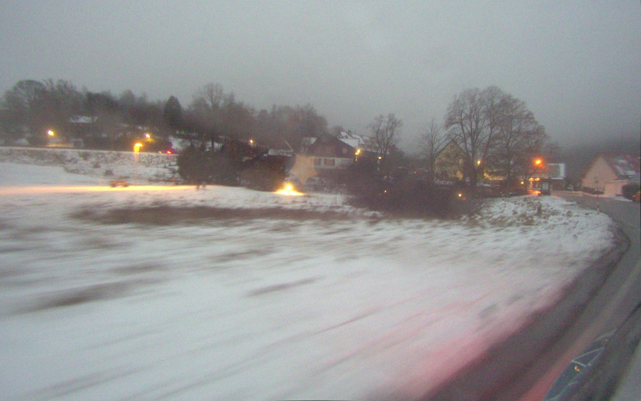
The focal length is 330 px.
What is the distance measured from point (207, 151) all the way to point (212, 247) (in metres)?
51.0

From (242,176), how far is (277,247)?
4284cm

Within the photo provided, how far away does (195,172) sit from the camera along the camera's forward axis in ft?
175

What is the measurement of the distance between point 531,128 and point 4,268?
75.3 m

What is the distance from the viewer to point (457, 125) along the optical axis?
7765 centimetres

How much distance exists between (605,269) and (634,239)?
22.2 ft

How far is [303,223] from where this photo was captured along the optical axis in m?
13.6

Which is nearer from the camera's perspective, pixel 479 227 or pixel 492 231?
pixel 492 231

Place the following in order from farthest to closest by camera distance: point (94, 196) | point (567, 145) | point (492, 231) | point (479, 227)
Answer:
point (567, 145)
point (94, 196)
point (479, 227)
point (492, 231)

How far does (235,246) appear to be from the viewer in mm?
7329

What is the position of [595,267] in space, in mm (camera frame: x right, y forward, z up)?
(6188, 7337, -1512)

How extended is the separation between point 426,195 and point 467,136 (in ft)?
173

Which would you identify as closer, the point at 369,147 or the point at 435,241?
the point at 435,241

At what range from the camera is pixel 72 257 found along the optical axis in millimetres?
5695

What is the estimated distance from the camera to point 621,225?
16.0 m

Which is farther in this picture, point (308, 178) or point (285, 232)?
point (308, 178)

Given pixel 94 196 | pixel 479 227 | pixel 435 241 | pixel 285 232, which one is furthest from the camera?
pixel 94 196

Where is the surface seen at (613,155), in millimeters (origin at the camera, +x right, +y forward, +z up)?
(63442, 70848, 8370)

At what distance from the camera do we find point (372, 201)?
39.7 meters

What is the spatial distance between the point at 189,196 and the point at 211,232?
92.3ft

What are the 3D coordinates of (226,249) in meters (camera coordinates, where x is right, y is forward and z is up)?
(-1.92, 7.14, -1.09)

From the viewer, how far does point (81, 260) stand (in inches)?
213

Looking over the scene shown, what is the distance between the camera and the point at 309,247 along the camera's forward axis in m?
7.95
